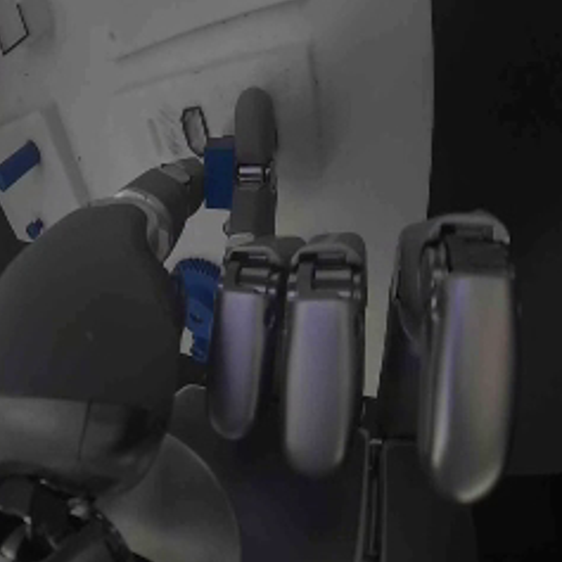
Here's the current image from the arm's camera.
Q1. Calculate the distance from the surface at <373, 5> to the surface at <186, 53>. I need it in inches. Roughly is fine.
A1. around 4 inches

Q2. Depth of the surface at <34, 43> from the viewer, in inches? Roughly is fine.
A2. around 6 inches

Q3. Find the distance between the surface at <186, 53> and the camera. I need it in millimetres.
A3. around 135 millimetres

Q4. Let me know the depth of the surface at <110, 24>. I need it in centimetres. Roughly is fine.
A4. around 12 centimetres

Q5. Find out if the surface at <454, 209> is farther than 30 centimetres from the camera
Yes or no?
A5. no

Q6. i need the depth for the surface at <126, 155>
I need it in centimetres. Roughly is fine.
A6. around 17 centimetres

